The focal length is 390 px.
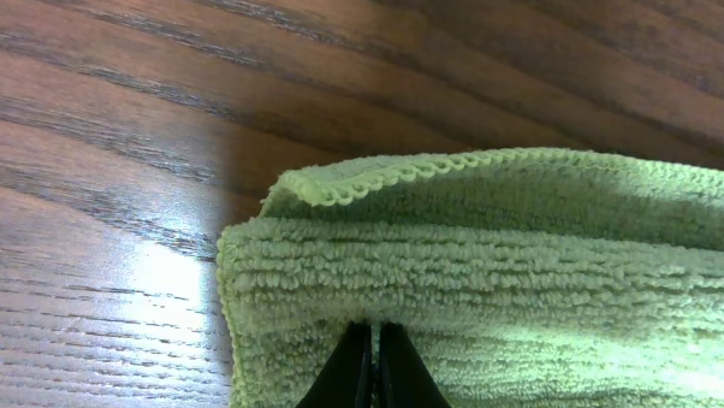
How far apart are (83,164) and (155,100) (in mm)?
20

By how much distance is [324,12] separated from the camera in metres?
0.079

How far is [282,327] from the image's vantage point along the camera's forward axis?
0.085m

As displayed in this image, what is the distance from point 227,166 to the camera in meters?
0.084

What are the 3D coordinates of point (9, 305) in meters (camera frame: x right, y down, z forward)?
(-0.076, 0.022, 0.085)

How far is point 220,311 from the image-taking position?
0.303ft

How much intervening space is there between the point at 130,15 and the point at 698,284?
0.457ft

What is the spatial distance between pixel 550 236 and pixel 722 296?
0.047m

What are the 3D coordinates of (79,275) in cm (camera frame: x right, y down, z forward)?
(-6.1, 1.5, 8.6)

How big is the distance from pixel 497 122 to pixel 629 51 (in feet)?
0.119

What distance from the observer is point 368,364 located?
7.9 cm

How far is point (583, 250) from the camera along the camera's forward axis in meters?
0.090

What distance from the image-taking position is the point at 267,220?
81 millimetres

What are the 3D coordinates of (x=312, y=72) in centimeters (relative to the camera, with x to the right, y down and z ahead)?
(-1.0, -2.7, 8.2)

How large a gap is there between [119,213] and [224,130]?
0.028 meters

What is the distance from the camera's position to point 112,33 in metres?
0.075

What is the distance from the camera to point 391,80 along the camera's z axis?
8.4 cm

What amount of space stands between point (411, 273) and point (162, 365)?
0.208 ft
